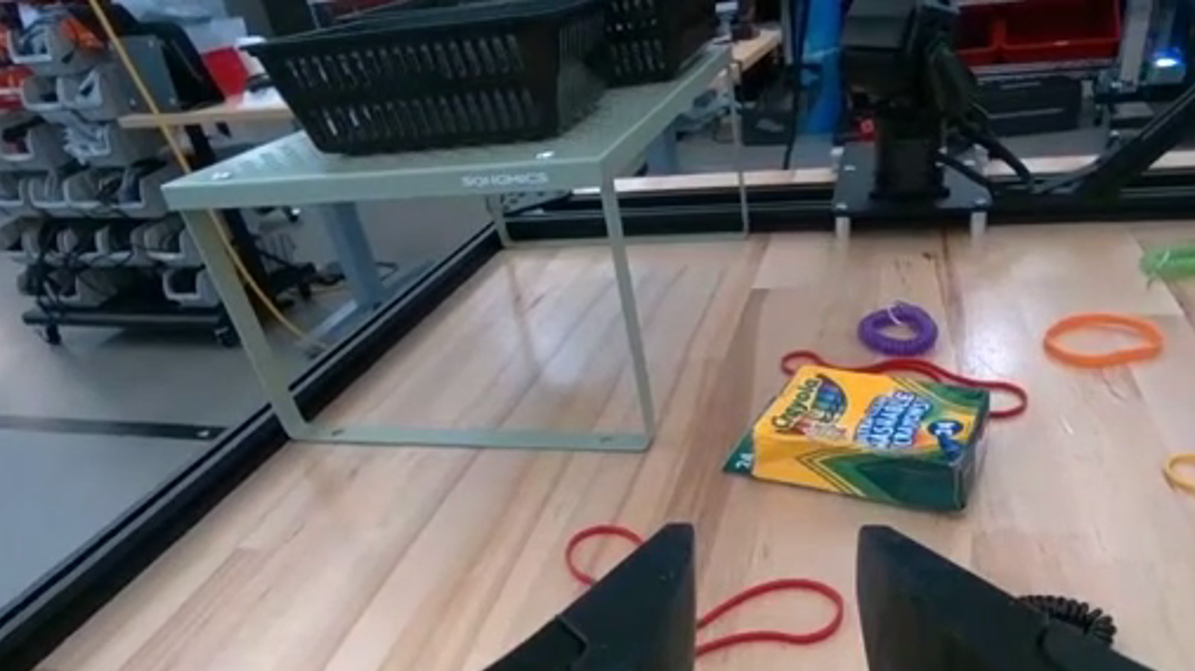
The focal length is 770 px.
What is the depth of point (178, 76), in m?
2.029
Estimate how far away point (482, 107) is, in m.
0.350
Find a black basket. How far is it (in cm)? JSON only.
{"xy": [480, 72], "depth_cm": 33.9}
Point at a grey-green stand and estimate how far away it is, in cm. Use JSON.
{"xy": [282, 176], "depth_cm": 36.1}
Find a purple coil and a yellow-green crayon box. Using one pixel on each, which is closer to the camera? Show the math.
Purple coil: at (905, 315), depth ~ 48.4 cm
Yellow-green crayon box: at (863, 435), depth ~ 35.5 cm
Depths: 35.5 < 48.4
Answer: yellow-green crayon box
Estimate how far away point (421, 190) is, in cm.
34.4
